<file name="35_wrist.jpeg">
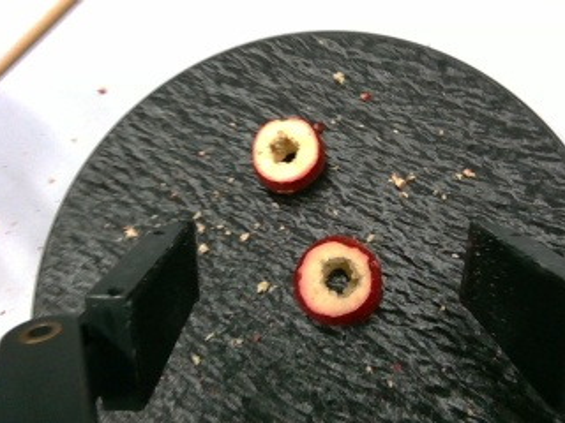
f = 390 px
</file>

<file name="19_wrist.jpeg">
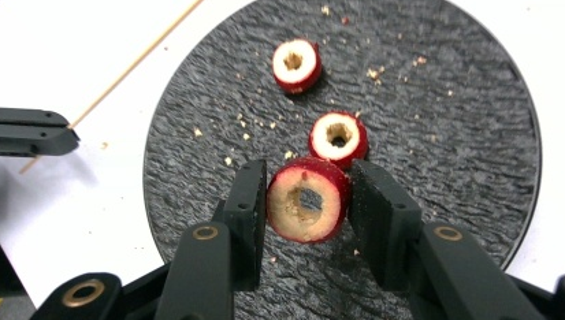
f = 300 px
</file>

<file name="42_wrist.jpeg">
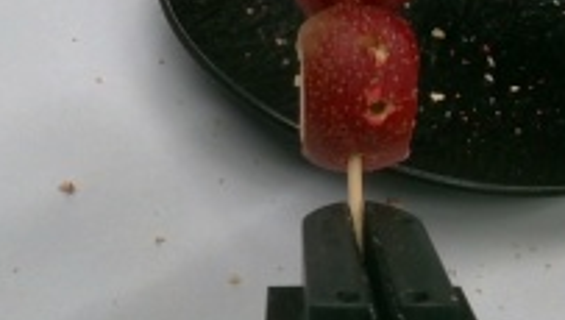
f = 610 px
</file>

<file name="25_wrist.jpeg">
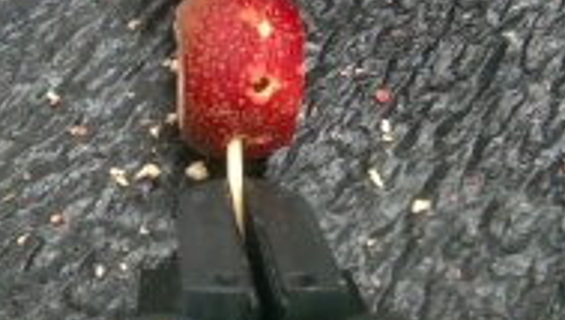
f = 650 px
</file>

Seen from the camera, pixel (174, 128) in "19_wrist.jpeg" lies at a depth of 19.4 cm.
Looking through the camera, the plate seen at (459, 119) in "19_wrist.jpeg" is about 14.6 cm away.
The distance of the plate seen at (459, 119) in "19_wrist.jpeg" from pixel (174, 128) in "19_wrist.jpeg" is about 16.5 cm.
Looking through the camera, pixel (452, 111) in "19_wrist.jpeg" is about 14.8 cm away.
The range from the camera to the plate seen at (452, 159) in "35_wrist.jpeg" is 14.4 cm.
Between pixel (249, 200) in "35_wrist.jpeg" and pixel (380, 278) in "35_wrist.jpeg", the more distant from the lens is pixel (249, 200) in "35_wrist.jpeg".
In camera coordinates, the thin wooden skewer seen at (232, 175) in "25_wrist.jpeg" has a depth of 10.2 cm.
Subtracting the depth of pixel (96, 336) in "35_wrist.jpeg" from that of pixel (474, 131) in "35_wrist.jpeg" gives 7.6 cm.
